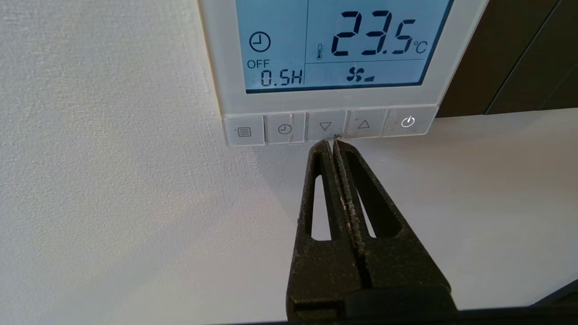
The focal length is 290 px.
So how far away from us is the white wall control panel @ (x=331, y=101) in this picture? Report lengths in m. Reply in plain English.

The camera is 0.103m from the white wall control panel @ (x=331, y=101).

So how far away from us is pixel (x=61, y=141) in this picture? Report lengths in m. Reply in plain English.

The camera is 0.124m from pixel (x=61, y=141).

So how far away from us is the buttons @ (x=284, y=129) in this picture? Report lengths in m. Reply in plain English.

The camera is 0.110m from the buttons @ (x=284, y=129).

So how far away from us is pixel (x=257, y=265) in this picture? Report lengths in m. Reply in plain English.

The camera is 0.223m from pixel (x=257, y=265).

So how far away from us is the down-arrow button @ (x=324, y=126) in this picture? Report lengths in m. Reply in plain English.

The camera is 0.111m from the down-arrow button @ (x=324, y=126).

